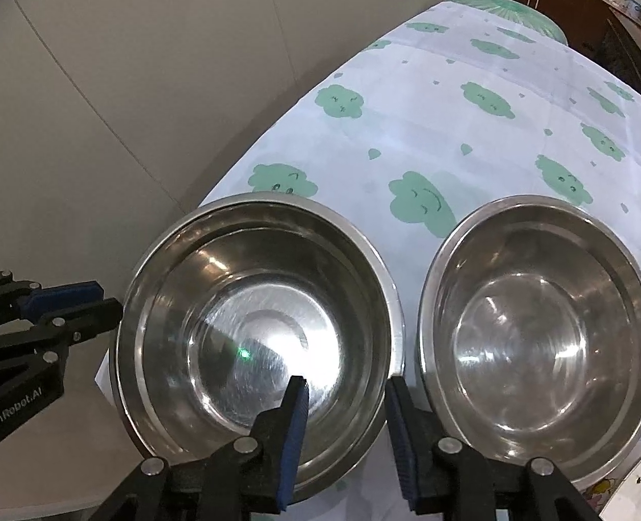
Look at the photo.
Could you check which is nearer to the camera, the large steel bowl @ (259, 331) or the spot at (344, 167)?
The large steel bowl @ (259, 331).
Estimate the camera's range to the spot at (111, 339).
16.3 centimetres.
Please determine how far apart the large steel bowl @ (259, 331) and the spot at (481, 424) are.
16.0 centimetres.
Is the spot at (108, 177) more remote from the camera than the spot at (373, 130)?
Yes.
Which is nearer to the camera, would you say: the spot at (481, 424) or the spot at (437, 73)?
The spot at (481, 424).
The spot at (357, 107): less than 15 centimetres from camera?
No.
